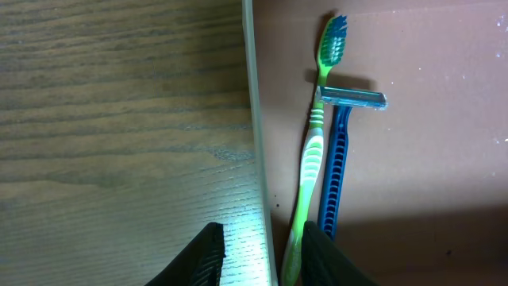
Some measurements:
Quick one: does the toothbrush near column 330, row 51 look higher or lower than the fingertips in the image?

higher

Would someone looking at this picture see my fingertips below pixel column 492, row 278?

no

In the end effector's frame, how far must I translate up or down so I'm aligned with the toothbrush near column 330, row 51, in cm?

5.3 cm up

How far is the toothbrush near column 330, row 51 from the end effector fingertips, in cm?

12.0 cm

